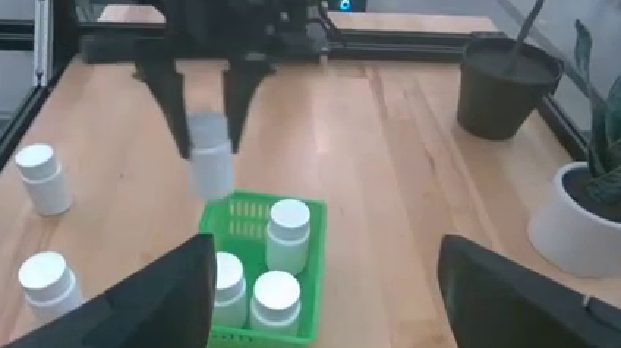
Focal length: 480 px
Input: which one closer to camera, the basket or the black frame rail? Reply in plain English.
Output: The nearer one is the basket.
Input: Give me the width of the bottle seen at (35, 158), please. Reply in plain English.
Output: About 3.6 centimeters.
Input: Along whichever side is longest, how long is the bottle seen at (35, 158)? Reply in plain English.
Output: About 7.8 centimeters, I think.
